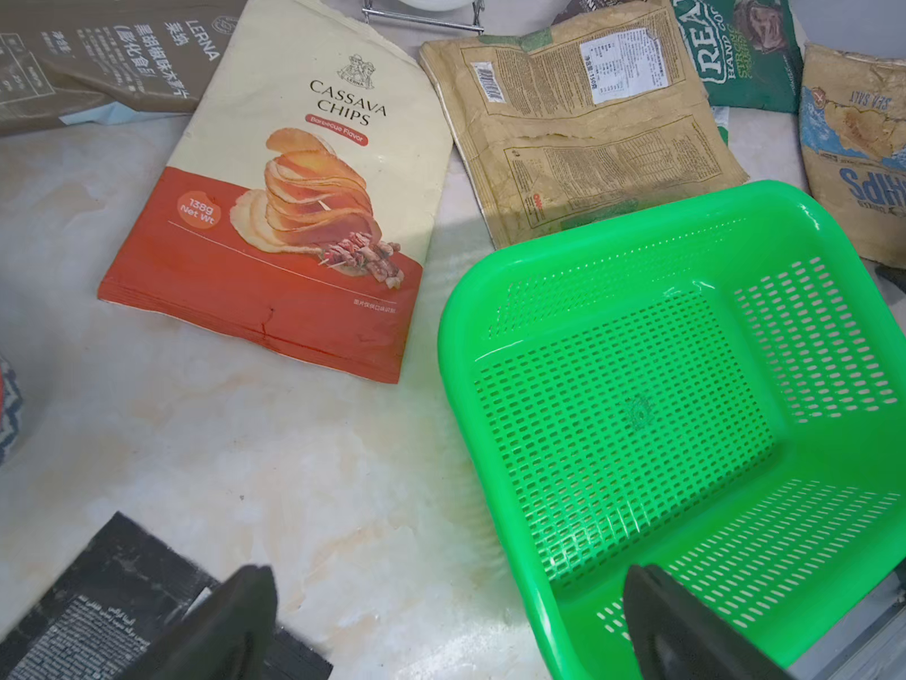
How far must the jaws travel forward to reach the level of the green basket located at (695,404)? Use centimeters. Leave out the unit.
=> 22.9
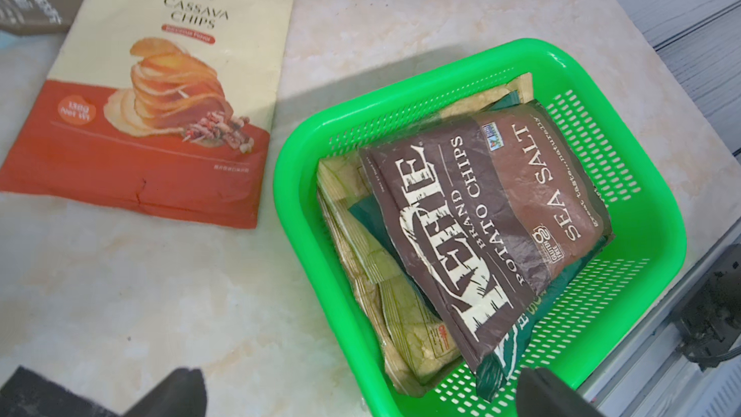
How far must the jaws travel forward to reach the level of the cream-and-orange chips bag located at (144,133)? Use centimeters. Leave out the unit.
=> 22.2
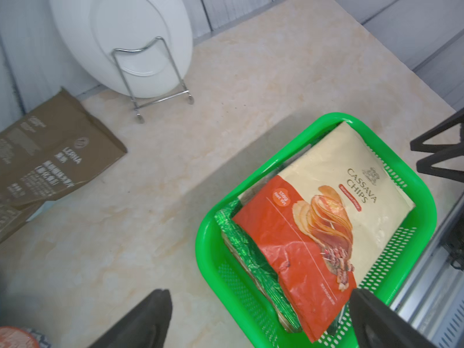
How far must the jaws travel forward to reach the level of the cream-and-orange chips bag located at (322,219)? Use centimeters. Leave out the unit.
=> 17.2
